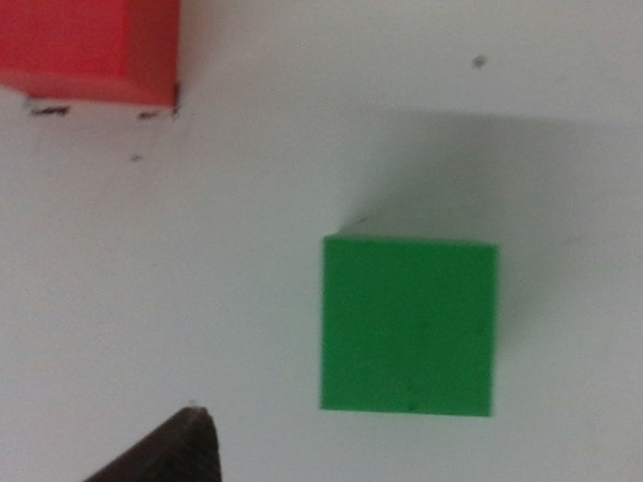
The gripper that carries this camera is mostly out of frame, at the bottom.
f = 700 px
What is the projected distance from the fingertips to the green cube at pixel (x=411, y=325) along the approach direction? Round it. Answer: Still 3 inches.
